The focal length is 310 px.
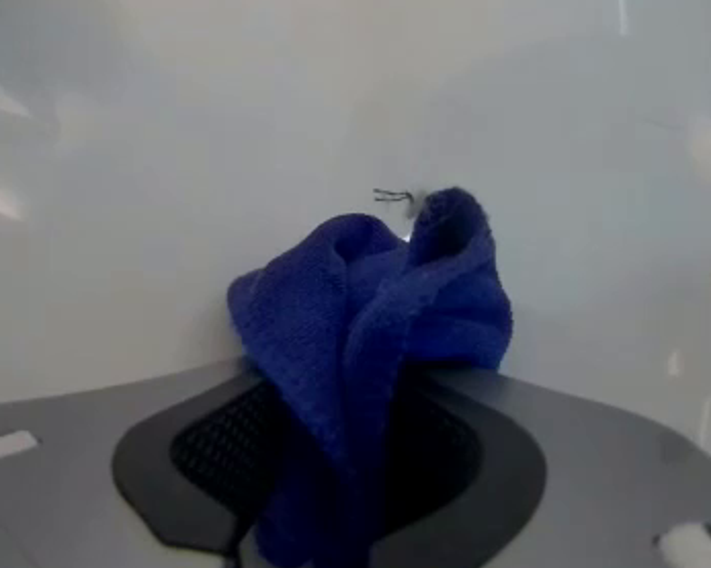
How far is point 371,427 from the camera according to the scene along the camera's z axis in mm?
92

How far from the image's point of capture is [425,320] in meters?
0.090

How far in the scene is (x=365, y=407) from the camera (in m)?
0.091

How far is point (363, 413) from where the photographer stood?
91 millimetres

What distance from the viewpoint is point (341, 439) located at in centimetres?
9.1

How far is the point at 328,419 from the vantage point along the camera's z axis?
90 millimetres

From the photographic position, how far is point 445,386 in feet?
0.275

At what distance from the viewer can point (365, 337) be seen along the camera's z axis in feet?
0.292

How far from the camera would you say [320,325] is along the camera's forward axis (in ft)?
0.318
